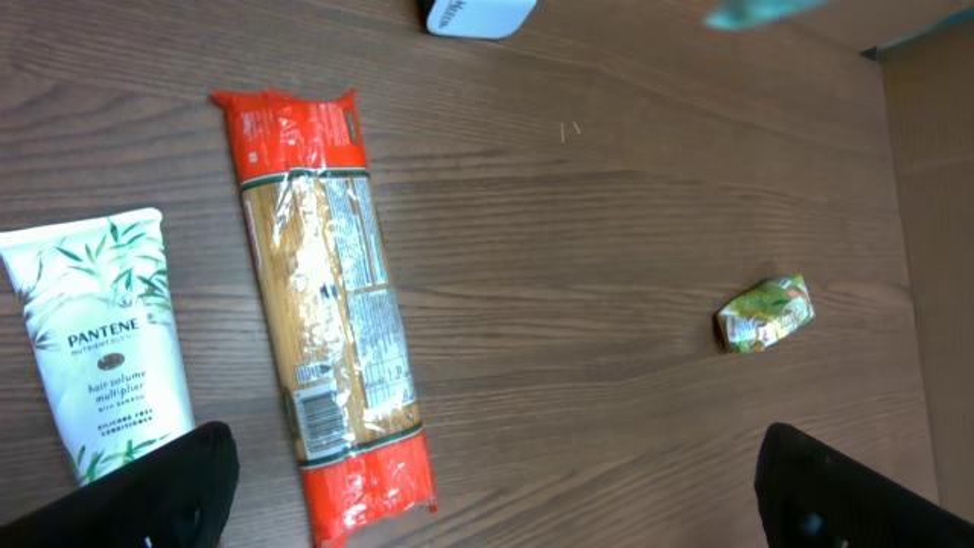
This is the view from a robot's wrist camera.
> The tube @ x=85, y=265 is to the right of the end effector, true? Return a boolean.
False
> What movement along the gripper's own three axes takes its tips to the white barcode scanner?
Right: 0.6 cm / up: 8.1 cm / forward: 39.0 cm
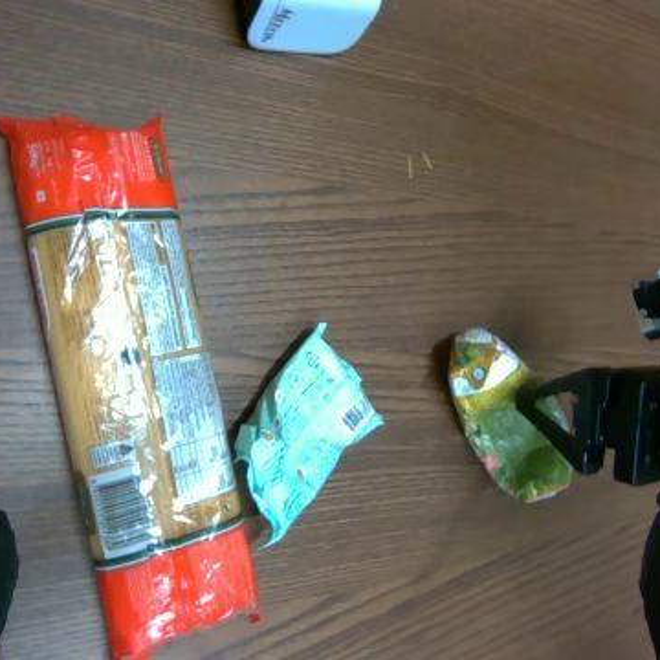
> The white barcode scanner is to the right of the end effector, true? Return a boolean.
False
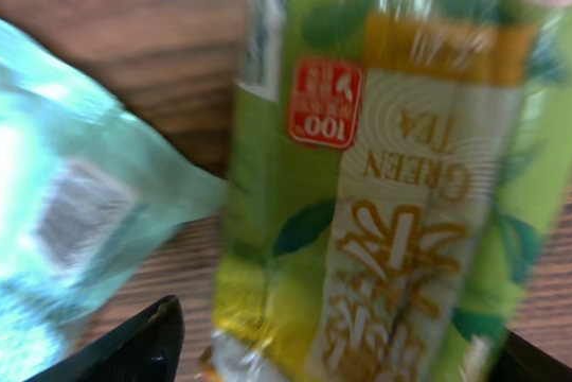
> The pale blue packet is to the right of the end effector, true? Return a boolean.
False
